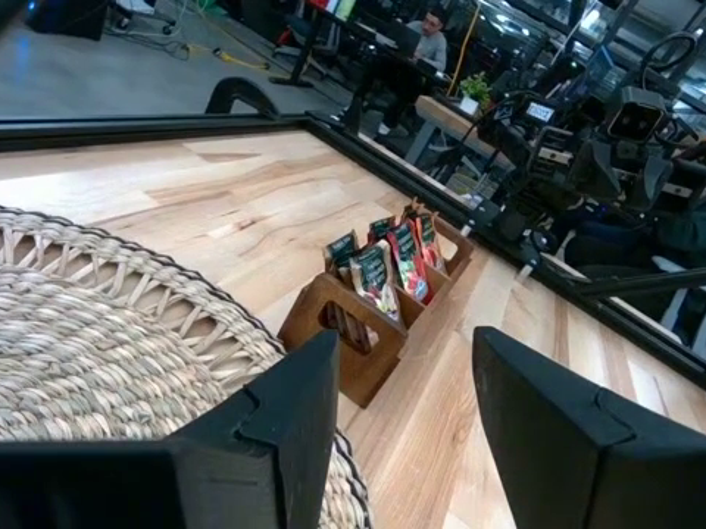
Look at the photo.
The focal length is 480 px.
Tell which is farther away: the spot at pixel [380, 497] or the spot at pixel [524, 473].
the spot at pixel [380, 497]
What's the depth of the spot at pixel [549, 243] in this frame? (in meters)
around 0.735 m
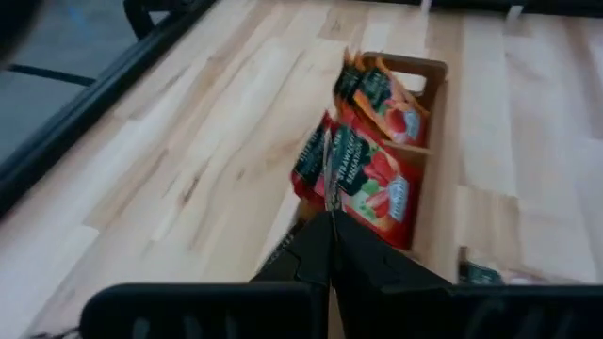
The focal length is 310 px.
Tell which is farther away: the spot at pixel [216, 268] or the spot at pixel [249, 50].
the spot at pixel [249, 50]
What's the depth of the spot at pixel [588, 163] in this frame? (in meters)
around 0.248 m
